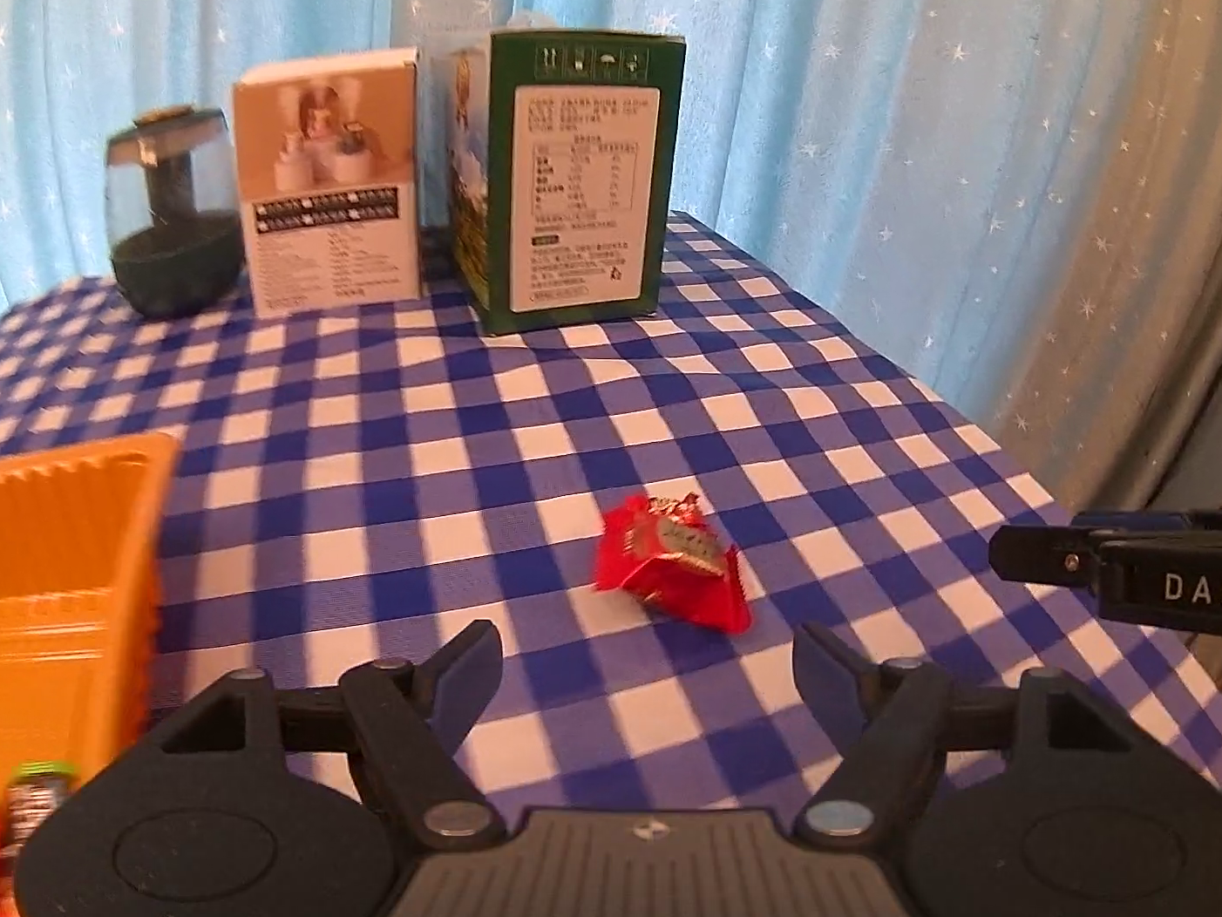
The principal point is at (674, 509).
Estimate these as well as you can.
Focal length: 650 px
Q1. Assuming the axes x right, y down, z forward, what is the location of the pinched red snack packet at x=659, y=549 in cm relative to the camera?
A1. [0.4, 2.9, 24.9]

